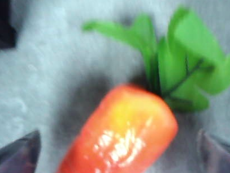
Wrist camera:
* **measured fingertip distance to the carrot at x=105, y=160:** 2 cm
